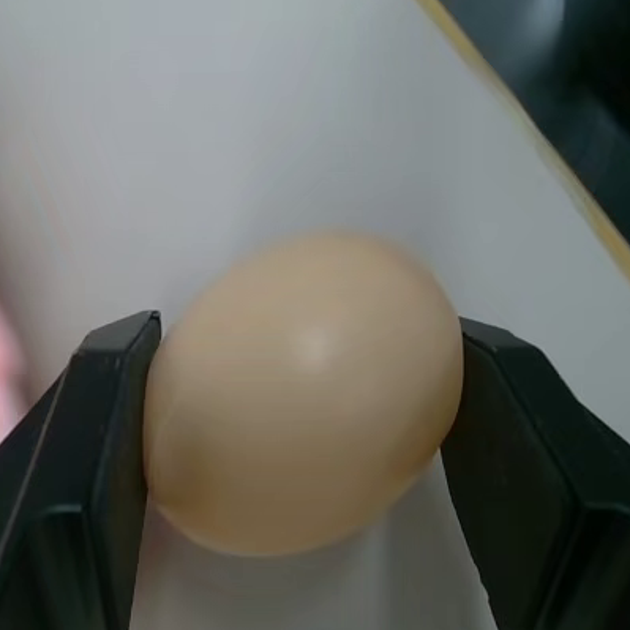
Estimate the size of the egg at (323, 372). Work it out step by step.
Real span ≈ 4.9 cm
Edge pixels: (172, 523), (425, 271)
Span in pixels = √((425 − 172)² + (523 − 271)²) = 357 px
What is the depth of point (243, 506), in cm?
7.8
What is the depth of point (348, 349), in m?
0.07
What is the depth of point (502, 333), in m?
0.09
